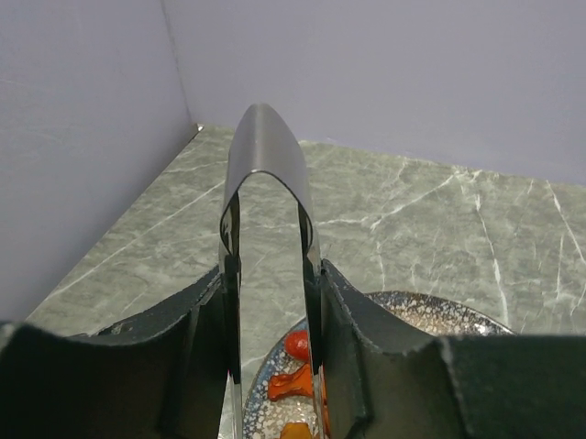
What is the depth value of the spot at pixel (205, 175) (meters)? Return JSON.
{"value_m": 0.530}
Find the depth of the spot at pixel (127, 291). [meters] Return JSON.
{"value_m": 0.393}
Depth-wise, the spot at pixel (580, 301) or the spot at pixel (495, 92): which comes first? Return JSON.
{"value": "spot at pixel (580, 301)"}
